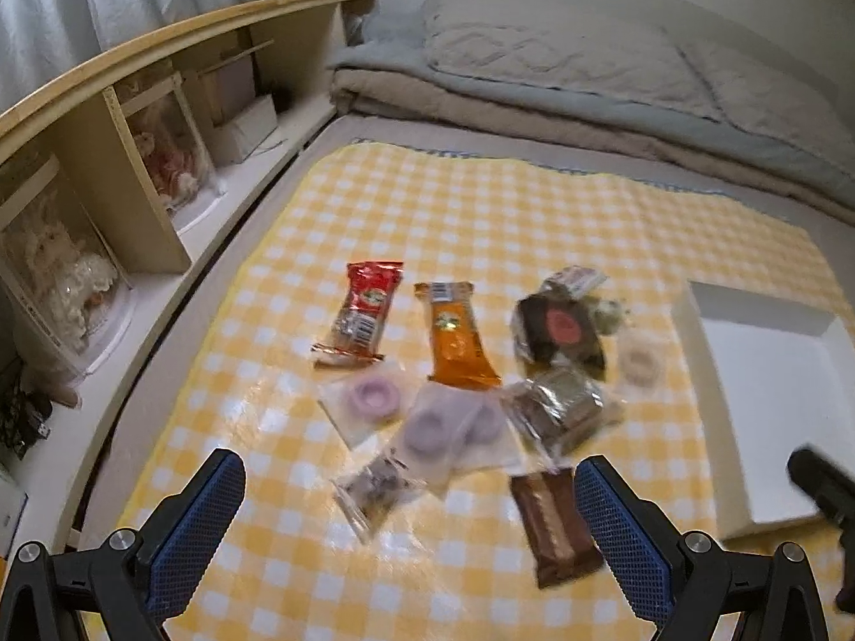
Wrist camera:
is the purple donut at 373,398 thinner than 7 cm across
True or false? True
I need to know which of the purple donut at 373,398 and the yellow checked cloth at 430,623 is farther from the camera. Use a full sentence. Out of the purple donut at 373,398 and the yellow checked cloth at 430,623, the one further from the camera is the purple donut.
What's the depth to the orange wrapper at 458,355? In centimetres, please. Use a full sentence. Measured from the camera, the orange wrapper at 458,355 is 34.4 cm away.
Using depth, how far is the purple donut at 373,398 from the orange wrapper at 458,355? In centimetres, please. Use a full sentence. The segment joining the purple donut at 373,398 and the orange wrapper at 458,355 has a length of 8.1 cm.
